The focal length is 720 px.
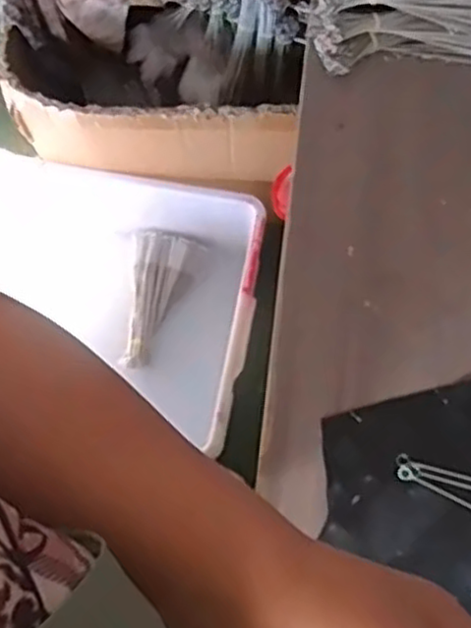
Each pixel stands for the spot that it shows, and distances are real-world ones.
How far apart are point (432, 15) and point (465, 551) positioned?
0.47 m

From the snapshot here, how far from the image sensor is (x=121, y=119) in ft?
3.09

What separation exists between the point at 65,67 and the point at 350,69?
607 millimetres

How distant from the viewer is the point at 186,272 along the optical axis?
1307mm

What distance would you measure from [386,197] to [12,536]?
521mm

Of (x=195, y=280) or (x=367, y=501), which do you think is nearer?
(x=367, y=501)

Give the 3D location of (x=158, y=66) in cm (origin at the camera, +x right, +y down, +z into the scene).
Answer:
(-12.2, -39.8, 114.3)

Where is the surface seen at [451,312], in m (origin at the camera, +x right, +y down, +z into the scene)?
(0.192, -0.002, 0.635)

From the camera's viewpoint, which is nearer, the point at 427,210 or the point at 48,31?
the point at 427,210

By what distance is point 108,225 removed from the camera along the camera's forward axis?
1331 mm

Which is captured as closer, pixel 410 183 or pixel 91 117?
pixel 410 183

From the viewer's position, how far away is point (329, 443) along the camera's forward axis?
1.995 ft

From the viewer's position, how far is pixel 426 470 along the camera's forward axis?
59.9 cm

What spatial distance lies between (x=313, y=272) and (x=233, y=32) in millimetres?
536

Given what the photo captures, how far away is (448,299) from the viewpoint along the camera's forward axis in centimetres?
63.8

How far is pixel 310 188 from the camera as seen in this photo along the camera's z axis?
662 millimetres

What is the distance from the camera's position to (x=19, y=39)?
39.26 inches

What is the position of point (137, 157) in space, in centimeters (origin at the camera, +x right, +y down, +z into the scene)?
(-14.6, -23.4, 107.0)

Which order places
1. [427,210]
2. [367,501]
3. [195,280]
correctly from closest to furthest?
[367,501], [427,210], [195,280]

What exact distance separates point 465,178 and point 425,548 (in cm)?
33.4

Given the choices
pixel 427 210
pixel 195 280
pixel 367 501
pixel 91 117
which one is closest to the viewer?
pixel 367 501

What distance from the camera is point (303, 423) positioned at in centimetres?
61.3

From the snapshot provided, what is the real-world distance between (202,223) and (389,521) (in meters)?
0.79
